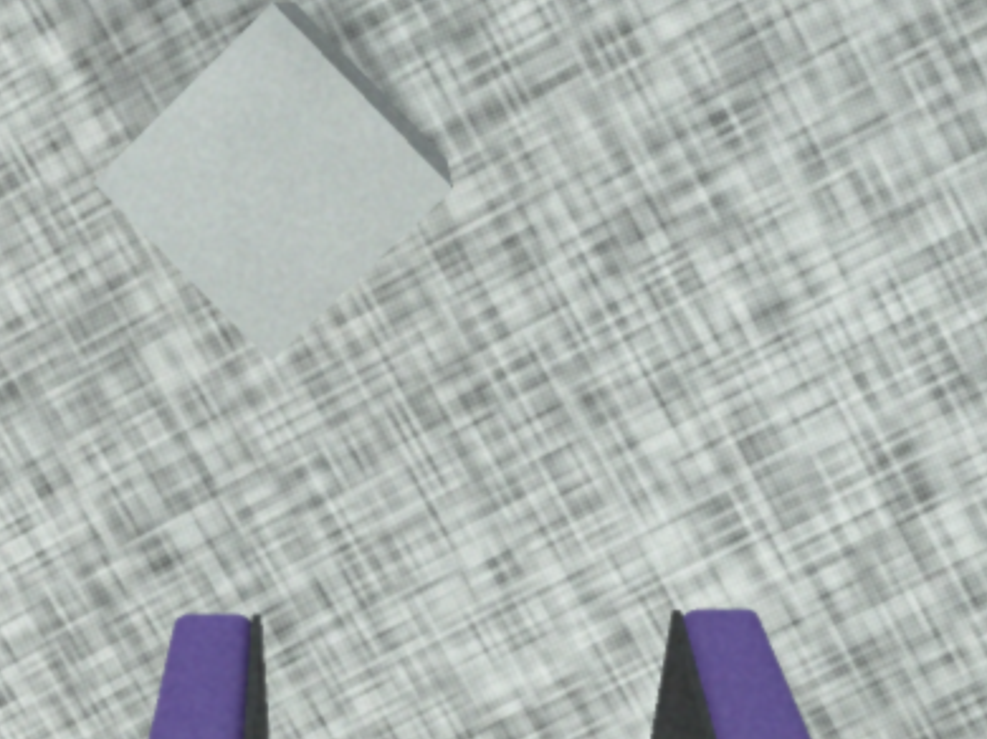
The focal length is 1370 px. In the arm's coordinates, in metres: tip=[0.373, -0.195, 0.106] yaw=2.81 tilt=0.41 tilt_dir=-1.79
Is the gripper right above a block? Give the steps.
Block: at (277, 178)
Going straight down, the gripper lands at: (439, 357)
Offset right in the image ≈ -0.024 m
Offset up in the image ≈ 0.035 m
Image right, in the arm's axes = (cos(yaw), sin(yaw)) = (cos(2.81), sin(2.81)) = (-0.946, 0.326)
Image up, in the arm's axes = (-sin(yaw), cos(yaw)) = (-0.326, -0.946)
Move = offset right * image right + offset up * image up = -0.024 * (-0.946, 0.326) + 0.035 * (-0.326, -0.946) = (0.011, -0.041) m
New position = tip + move = (0.373, -0.195) + (0.011, -0.041) = (0.384, -0.236) m
Distance to move = sqrt(0.011^2 + (-0.041)^2) = 0.042 m
Lined up (within 0.02 m)? 0.042 >= 0.02, so no
